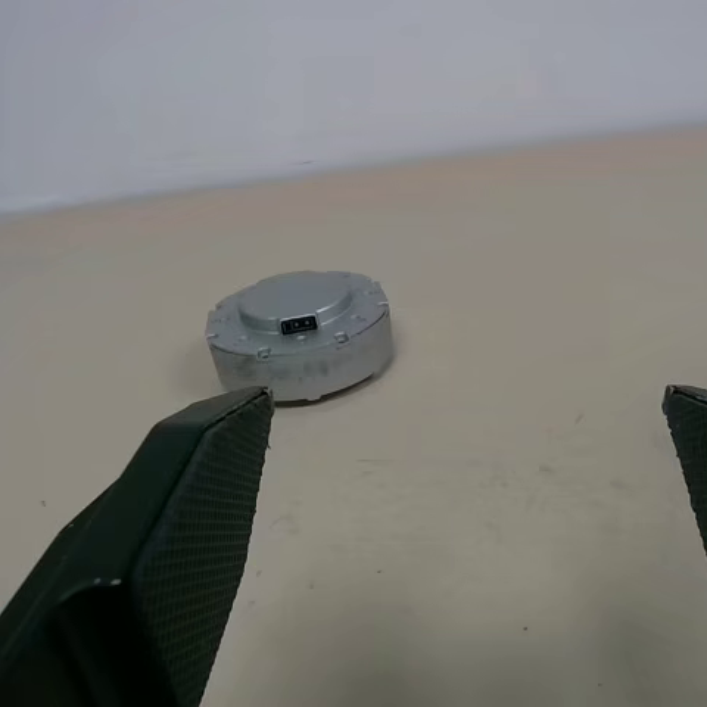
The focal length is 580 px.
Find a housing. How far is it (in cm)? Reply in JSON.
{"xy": [304, 355], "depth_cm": 23.6}
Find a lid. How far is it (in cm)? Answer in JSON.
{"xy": [298, 301], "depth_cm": 25.4}
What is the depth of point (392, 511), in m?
0.195
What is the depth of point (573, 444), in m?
0.217
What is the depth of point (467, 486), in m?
0.203
